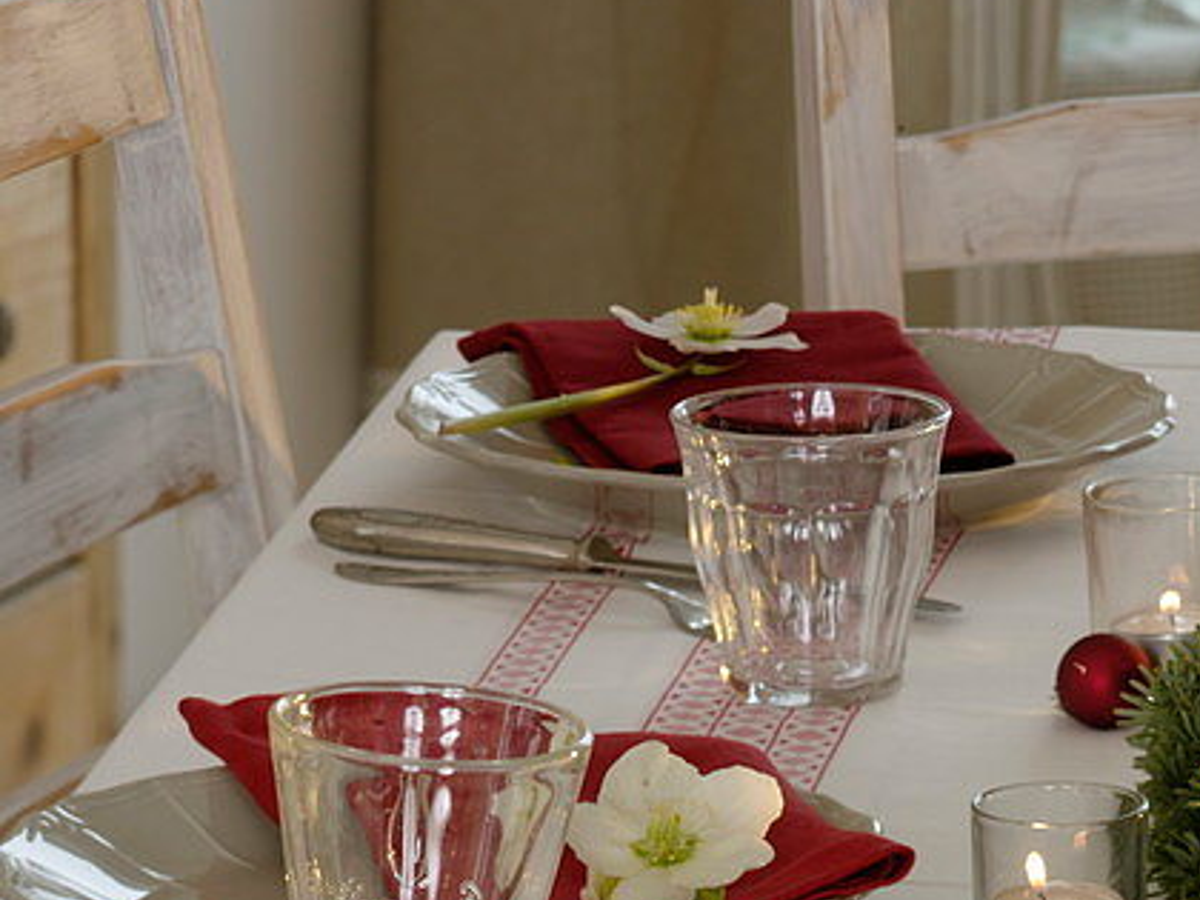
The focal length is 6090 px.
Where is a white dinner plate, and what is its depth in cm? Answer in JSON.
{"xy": [992, 384], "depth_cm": 241.3}
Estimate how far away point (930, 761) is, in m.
2.012
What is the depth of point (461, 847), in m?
1.562
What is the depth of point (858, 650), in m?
2.056
